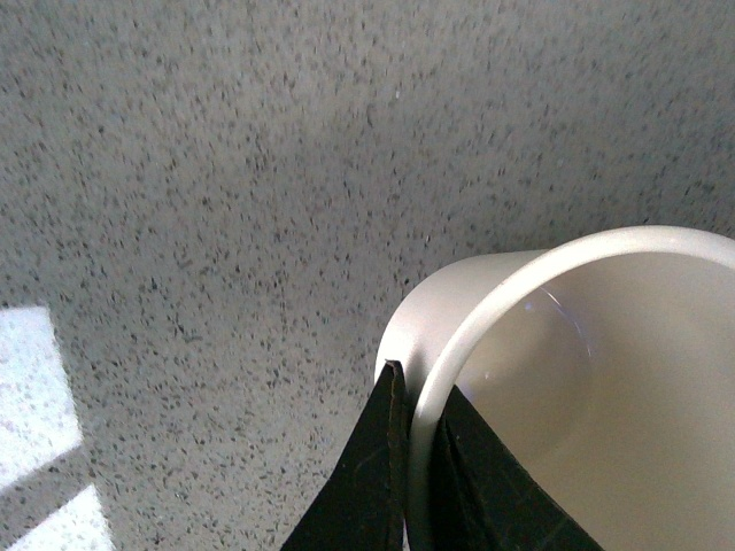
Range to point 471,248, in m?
Point 471,248 sits about 0.193 metres away.
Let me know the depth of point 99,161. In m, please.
It's roughly 0.187 metres from the lens.
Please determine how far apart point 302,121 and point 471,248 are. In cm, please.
Around 8.9 centimetres, point to point.
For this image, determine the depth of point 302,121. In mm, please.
Roughly 192 millimetres.
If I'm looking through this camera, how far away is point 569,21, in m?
About 0.200 metres from the camera.
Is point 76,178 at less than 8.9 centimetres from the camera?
no
